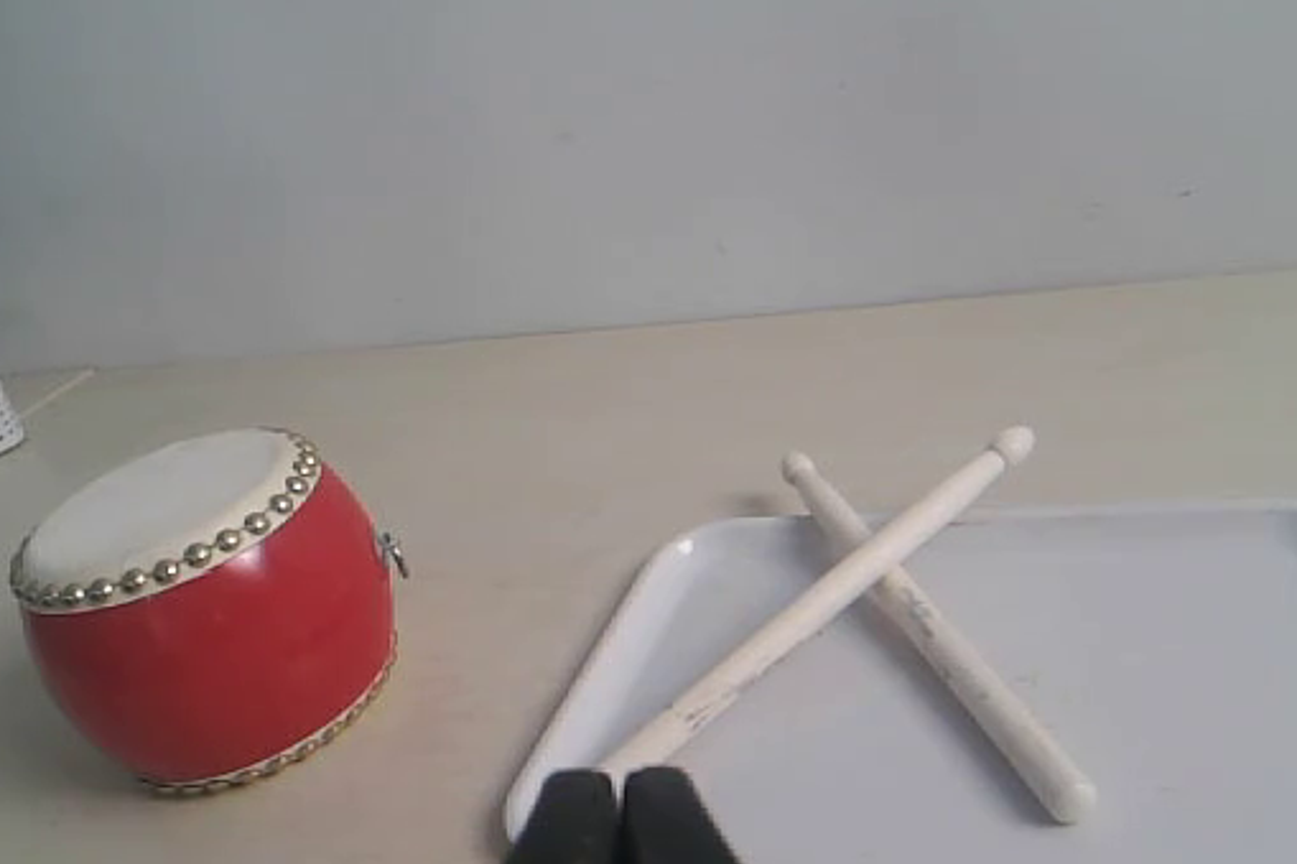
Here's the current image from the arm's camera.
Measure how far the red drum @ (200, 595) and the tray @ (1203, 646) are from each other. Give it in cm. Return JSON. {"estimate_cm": 33.6}
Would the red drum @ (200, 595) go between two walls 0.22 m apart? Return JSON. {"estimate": true}
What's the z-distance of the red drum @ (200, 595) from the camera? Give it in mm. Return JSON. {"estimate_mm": 439}
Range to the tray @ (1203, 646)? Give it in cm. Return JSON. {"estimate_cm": 40.8}
